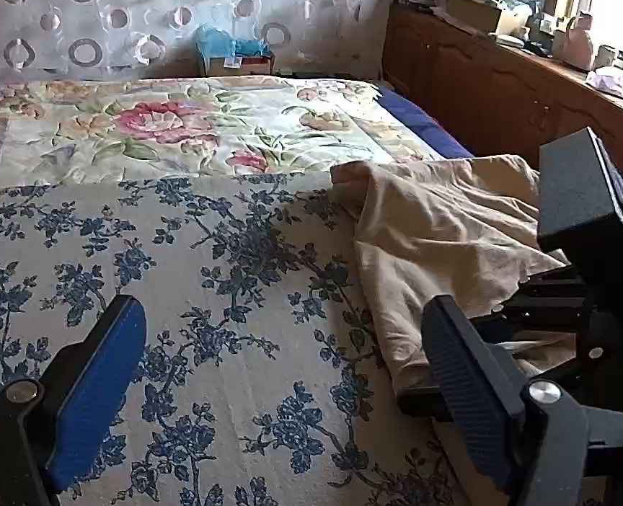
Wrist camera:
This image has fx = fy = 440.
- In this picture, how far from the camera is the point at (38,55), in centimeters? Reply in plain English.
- 155.4 cm, roughly.
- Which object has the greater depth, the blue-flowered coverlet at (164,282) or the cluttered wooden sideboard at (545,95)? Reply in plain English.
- It would be the cluttered wooden sideboard.
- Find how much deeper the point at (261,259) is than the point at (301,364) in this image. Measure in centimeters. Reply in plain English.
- About 6.5 cm further away.
